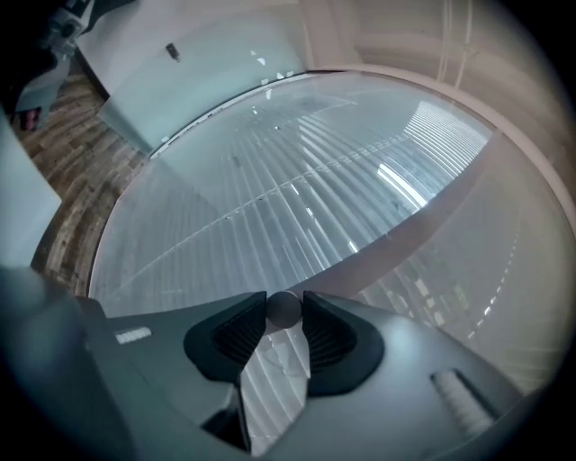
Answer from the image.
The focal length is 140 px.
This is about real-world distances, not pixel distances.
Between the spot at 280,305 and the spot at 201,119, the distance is 186.7 centimetres.
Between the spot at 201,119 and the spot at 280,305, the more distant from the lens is the spot at 201,119.
